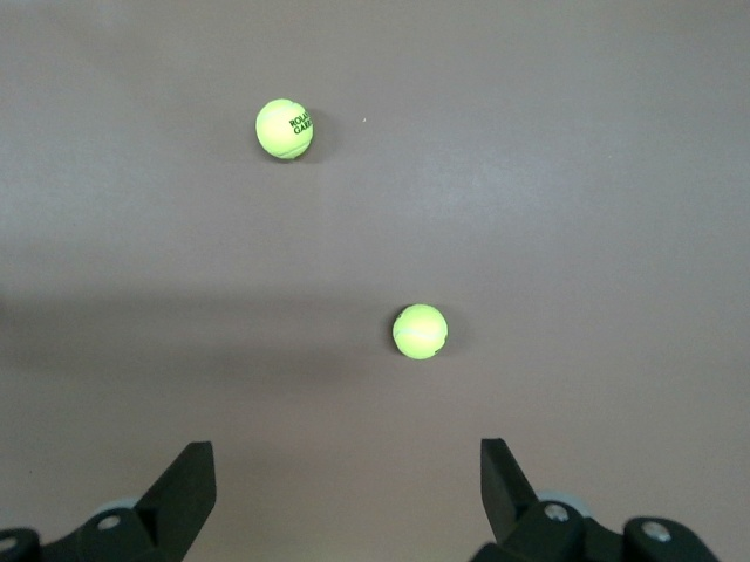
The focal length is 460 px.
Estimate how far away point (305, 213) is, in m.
0.59
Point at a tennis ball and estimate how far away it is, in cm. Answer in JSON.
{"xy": [283, 122], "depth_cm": 52.1}
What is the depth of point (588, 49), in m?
0.56
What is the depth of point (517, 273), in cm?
59.3
